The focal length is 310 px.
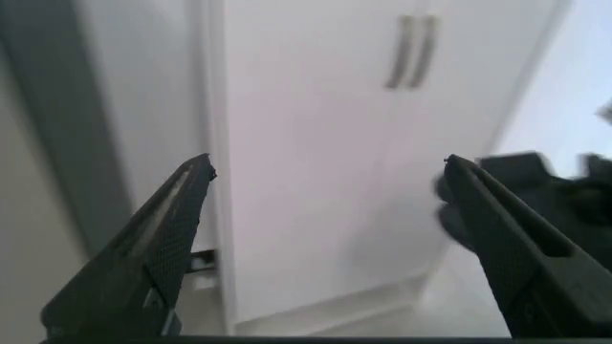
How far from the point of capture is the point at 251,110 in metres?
0.396

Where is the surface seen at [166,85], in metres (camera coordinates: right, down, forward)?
(-0.278, -0.184, 0.630)

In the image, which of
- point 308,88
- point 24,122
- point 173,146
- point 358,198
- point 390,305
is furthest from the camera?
point 390,305

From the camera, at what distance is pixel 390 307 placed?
0.867 meters

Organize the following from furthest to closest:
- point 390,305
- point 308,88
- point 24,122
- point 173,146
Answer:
point 390,305 > point 173,146 > point 308,88 > point 24,122

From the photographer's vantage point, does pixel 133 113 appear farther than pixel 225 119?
Yes

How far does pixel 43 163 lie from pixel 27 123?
47 millimetres

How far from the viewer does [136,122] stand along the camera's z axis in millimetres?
651

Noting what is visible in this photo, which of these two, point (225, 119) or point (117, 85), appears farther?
point (117, 85)

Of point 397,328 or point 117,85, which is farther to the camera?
point 397,328

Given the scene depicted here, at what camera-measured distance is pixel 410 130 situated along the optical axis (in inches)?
20.84

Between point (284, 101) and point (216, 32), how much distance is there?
116 millimetres

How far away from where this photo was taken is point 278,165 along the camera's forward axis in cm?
46.3

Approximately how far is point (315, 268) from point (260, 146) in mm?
330

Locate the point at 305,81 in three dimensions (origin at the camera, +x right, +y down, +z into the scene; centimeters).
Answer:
(0.2, -12.2, 40.3)

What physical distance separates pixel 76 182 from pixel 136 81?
276 millimetres

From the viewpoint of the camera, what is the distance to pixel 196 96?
0.661m

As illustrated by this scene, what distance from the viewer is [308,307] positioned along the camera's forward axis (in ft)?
2.632

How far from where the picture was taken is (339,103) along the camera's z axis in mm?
443

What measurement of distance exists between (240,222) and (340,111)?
0.756 ft

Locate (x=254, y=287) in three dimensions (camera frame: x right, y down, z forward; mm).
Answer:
(-96, 216, 610)

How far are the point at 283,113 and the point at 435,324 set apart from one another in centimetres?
76.4

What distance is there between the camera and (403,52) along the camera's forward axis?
17.00 inches
